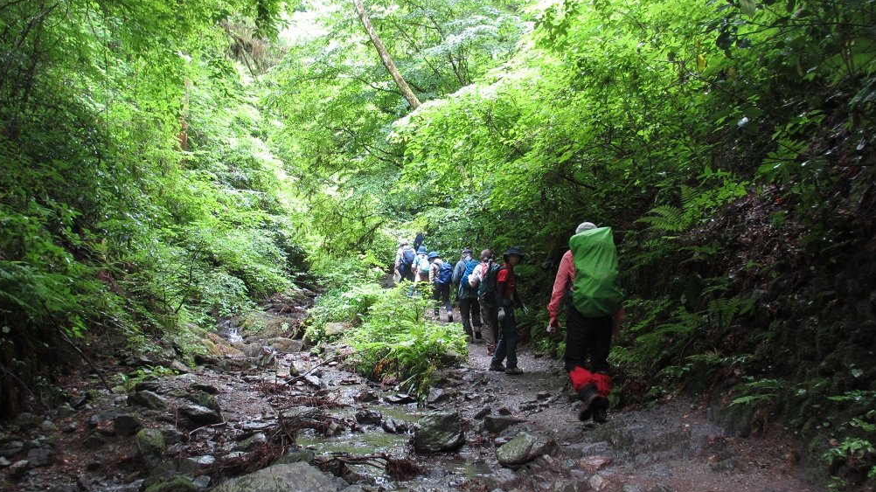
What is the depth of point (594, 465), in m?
4.54
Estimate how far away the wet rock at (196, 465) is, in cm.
525.0
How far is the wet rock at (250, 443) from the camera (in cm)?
607.8
